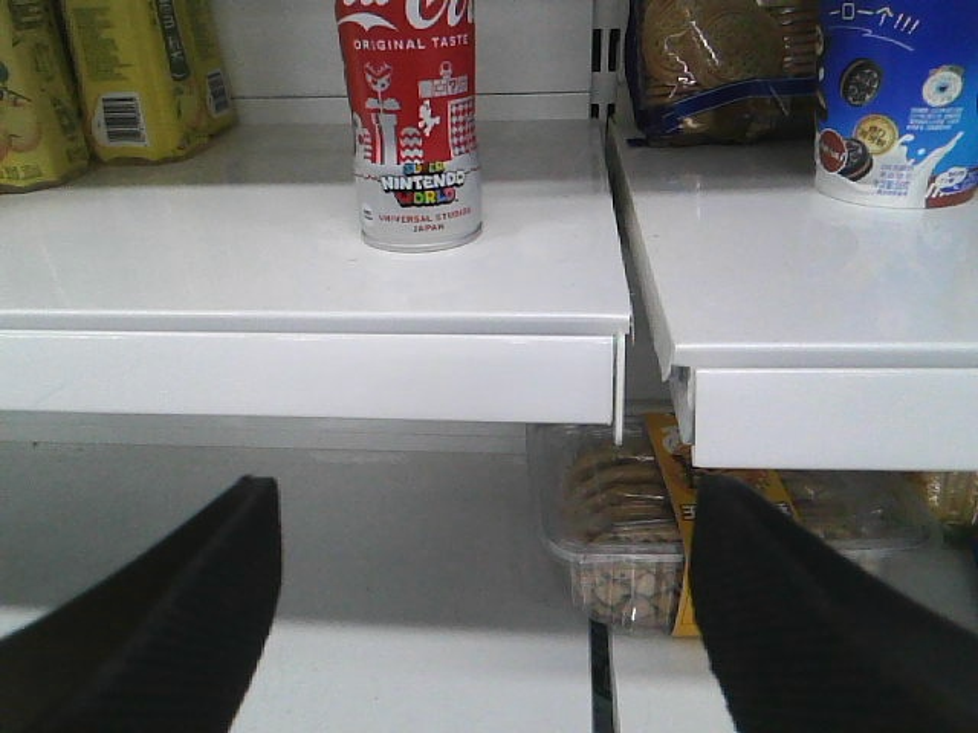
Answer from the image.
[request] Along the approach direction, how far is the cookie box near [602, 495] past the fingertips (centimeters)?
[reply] In the gripper's forward direction, the gap from the tips to the cookie box near [602, 495] measures 32 centimeters.
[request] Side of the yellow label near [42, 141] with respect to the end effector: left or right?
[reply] Horizontally, the yellow label near [42, 141] is offset from the gripper to the left.
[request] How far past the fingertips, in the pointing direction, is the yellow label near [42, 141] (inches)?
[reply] Moving straight along its axis, the tool tip reaches the level of the yellow label near [42, 141] after 13 inches.
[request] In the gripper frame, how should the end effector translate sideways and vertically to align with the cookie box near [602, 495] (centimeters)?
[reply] The alignment correction needed for the cookie box near [602, 495] in gripper coordinates is 8 centimeters right and 20 centimeters down.
